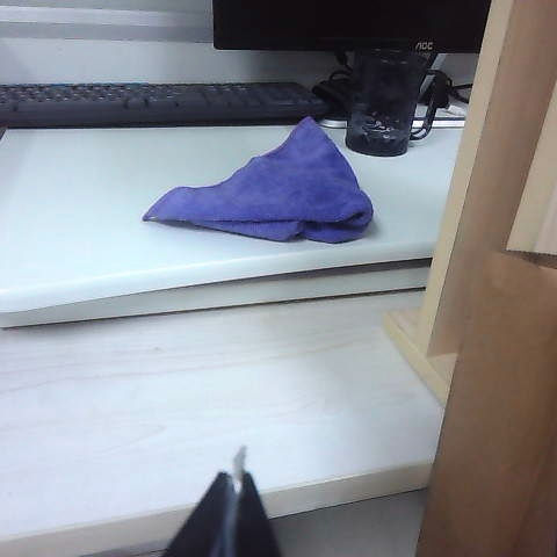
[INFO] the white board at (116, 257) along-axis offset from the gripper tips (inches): 10
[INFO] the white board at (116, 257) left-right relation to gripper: left
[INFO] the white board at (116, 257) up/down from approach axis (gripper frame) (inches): down: 3
